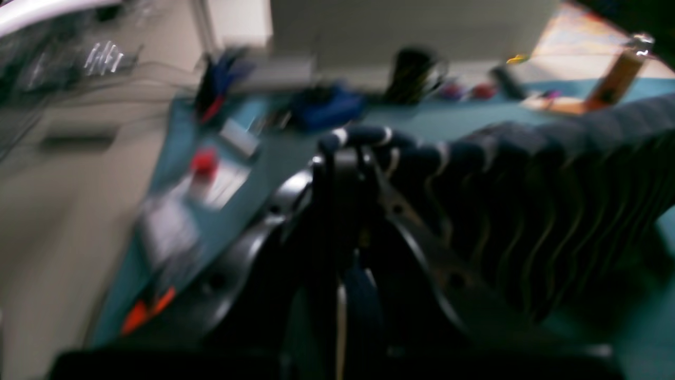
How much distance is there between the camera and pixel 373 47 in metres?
0.685

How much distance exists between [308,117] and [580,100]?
2.118ft

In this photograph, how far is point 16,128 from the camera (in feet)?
1.752

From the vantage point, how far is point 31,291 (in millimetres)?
329

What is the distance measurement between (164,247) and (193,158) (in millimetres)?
193

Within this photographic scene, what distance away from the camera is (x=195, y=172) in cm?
45.4

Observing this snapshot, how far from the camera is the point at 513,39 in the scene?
0.745 metres

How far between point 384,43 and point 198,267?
2.041ft

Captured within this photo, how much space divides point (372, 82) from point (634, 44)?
533mm

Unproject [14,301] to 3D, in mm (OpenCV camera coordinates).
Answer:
(-378, 124, 320)

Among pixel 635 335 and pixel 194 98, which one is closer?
pixel 635 335

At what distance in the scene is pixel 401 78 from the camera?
587 mm

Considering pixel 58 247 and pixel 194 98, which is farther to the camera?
pixel 194 98

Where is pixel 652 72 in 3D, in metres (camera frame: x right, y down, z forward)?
(0.860, -0.336, 0.778)

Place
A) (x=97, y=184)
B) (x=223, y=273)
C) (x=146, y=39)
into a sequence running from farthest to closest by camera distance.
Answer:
(x=146, y=39) → (x=97, y=184) → (x=223, y=273)

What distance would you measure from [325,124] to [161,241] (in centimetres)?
33.3

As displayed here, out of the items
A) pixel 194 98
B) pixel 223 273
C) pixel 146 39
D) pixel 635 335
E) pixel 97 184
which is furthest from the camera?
pixel 146 39

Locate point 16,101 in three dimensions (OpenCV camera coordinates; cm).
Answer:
(-65.8, -18.6, 56.1)

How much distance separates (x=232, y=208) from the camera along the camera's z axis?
42.6 centimetres

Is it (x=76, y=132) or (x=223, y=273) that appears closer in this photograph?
(x=223, y=273)

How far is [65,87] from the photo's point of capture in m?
0.619

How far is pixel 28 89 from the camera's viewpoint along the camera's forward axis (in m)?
0.582

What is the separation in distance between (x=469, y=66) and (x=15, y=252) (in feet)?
3.146
